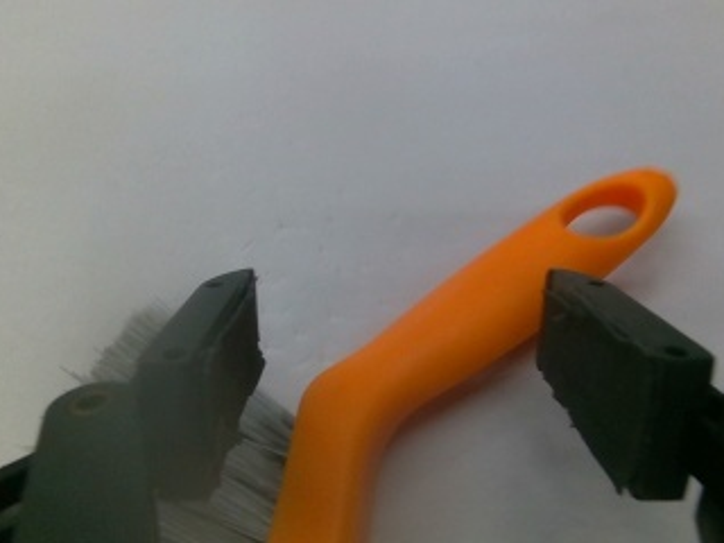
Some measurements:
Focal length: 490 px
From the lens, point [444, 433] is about 118 millimeters away.
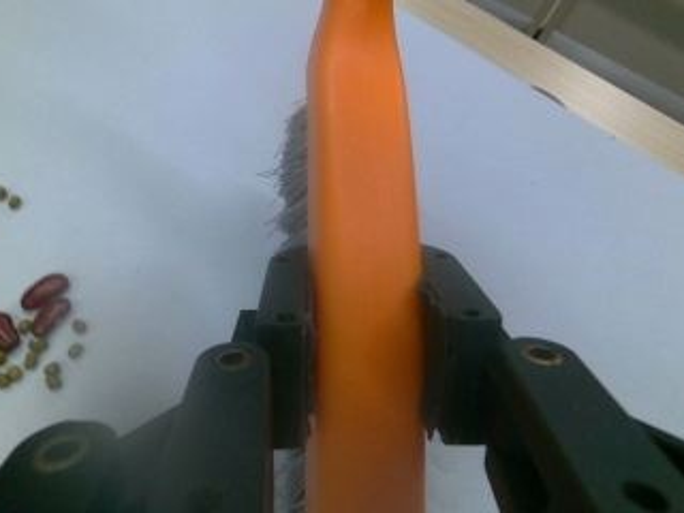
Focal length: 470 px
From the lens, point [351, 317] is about 85 millimeters away.
